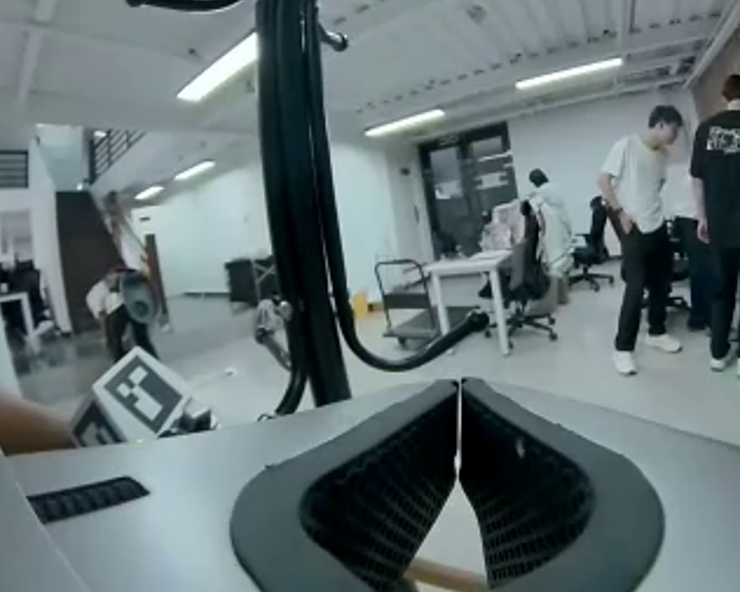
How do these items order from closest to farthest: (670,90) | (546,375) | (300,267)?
(300,267) < (546,375) < (670,90)

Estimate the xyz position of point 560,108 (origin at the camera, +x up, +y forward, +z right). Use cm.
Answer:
(247.4, 380.2, 252.1)

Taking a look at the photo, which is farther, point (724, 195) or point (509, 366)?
point (509, 366)

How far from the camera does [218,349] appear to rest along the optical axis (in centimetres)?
425.6

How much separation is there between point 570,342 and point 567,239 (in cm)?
83.9

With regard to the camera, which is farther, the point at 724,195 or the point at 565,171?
the point at 565,171

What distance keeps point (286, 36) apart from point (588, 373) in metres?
2.459

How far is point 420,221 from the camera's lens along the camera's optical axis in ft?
15.621

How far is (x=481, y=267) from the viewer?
2.471 m

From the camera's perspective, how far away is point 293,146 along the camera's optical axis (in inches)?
9.89

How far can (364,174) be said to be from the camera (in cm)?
453.4

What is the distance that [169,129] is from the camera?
3.634 meters

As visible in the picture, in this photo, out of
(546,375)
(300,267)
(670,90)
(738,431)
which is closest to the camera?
(300,267)

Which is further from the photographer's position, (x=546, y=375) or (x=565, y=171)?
(x=565, y=171)

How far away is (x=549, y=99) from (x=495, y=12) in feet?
6.254

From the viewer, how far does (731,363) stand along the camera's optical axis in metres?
1.457

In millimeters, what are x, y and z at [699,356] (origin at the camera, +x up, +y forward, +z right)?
(-521, 1684, 2029)

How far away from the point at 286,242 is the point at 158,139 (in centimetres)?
562.5

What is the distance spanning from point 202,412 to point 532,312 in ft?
10.439

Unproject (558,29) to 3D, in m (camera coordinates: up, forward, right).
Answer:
(2.587, 2.462, 1.770)

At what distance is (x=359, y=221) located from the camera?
464.7 cm

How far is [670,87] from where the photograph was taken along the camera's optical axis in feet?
9.897

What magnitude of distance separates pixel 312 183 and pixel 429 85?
4534 millimetres
